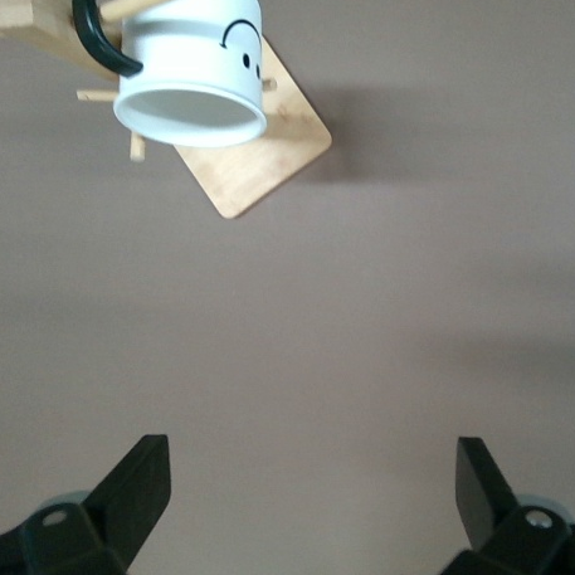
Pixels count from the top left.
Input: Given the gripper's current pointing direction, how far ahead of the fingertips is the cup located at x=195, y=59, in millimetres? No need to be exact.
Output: 127
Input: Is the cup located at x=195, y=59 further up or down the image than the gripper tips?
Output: up
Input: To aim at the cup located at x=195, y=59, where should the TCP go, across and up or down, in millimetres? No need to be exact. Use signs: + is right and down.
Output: [-74, -176]
